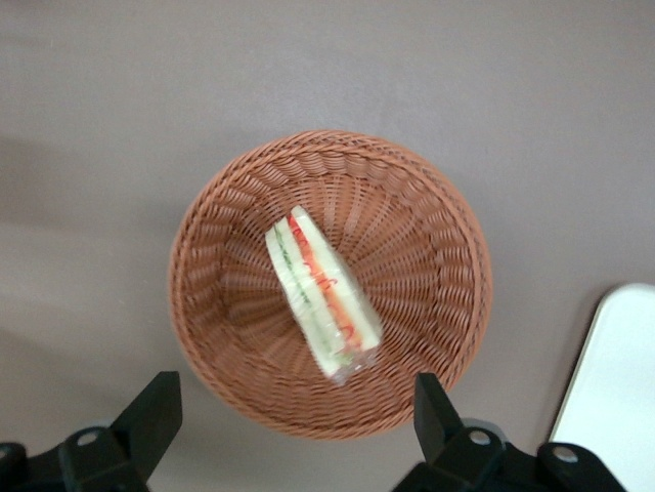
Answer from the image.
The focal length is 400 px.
Could the gripper sweep through the whole right half of the photo and hit the part of the tray seen at (614, 390)?
=> yes
Seen through the front of a slide of this image, which side holds the basket seen at (430, 257), left or right?
=> right
Suppose the left side of the image were blacked out. Would the part of the tray seen at (614, 390) be hidden?
=> no
